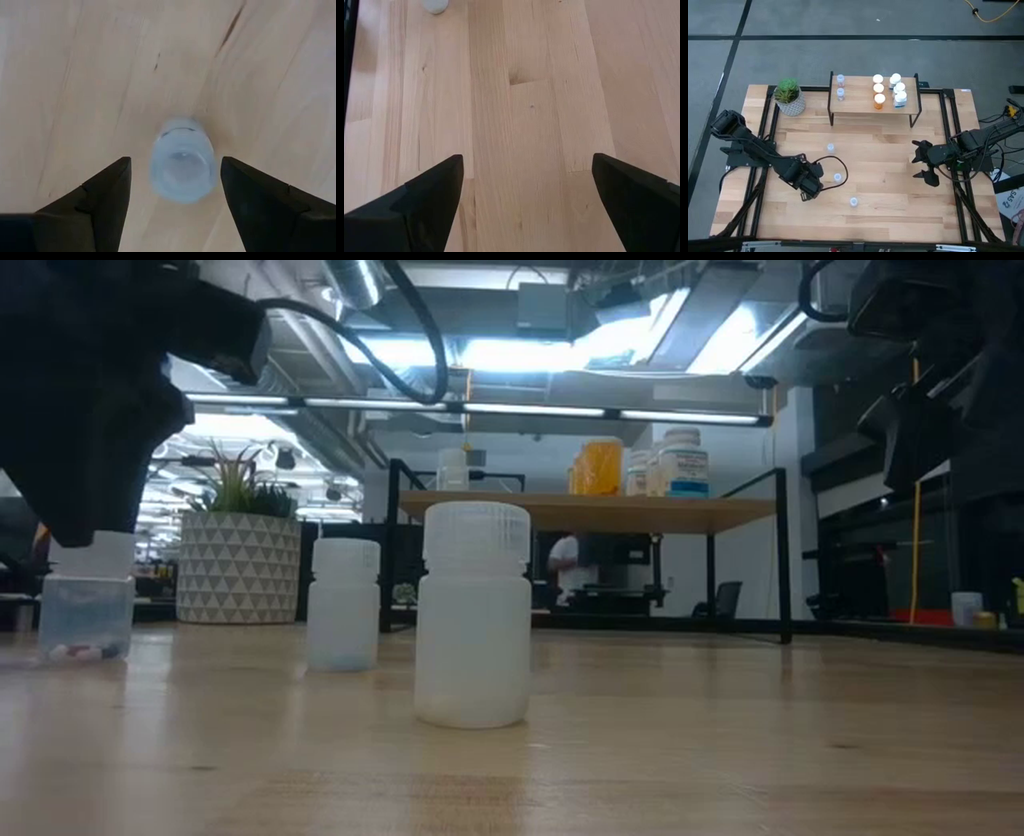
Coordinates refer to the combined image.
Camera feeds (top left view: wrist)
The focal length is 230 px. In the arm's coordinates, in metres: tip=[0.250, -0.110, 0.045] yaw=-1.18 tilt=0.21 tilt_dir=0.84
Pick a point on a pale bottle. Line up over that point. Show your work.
Pale bottle: at (182, 159)
Where the gripper would land: (175, 169)
Gap right in the picture ≈ 0.004 m
Gap up in the picture ≈ 0.006 m
Picture right, in the arm's axes = (cos(yaw), sin(yaw)) = (cos(-1.18), sin(-1.18)) = (0.381, -0.925)
Picture up, in the arm's axes = (-sin(yaw), cos(yaw)) = (0.925, 0.381)
Move = gap right × picture right + gap up × picture up = 0.004 × (0.381, -0.925) + 0.006 × (0.925, 0.381) = (0.007, -0.001) m
Target = tip + move = (0.250, -0.110) + (0.007, -0.001) = (0.257, -0.111) m
Distance to move = √(0.007² + (-0.001)²) = 0.007 m
Lined up before moving (within 0.02 m)? 0.007 < 0.02, so yes
